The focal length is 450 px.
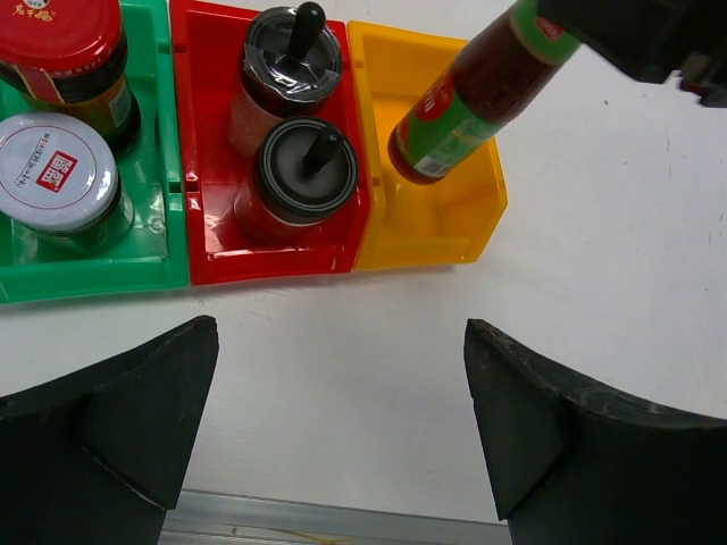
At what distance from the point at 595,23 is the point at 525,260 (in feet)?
0.983

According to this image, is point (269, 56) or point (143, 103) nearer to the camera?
point (269, 56)

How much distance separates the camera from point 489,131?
0.898 feet

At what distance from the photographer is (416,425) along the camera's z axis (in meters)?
0.389

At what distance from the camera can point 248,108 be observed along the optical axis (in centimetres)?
28.7

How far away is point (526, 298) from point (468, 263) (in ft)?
0.248

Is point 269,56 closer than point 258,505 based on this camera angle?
Yes

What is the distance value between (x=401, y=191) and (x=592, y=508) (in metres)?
0.357

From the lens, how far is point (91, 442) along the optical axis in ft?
0.260

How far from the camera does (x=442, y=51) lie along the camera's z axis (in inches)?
13.90

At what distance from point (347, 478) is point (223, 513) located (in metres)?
0.098

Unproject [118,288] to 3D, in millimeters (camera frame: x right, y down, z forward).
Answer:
(-154, 8, 288)

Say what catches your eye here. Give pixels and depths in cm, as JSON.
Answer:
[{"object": "red bin", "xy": [285, 259], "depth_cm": 32.1}, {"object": "red-lidded jar", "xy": [63, 34], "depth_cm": 19.9}, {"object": "green bin", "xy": [92, 278], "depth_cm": 27.7}, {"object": "silver-lidded jar", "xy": [56, 170], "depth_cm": 22.7}, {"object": "yellow bin", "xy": [454, 239], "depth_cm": 37.5}]

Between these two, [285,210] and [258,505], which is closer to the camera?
[285,210]

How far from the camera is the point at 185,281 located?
302 mm

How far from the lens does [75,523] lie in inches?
3.06

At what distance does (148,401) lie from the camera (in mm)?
101

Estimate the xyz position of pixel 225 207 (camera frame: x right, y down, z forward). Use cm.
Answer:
(-10.0, -5.4, 34.5)
